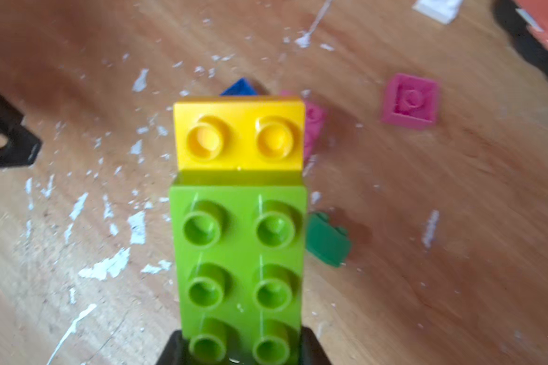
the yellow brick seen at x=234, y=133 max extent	3.2 centimetres
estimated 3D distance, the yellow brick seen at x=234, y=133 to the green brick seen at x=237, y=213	1.8 centimetres
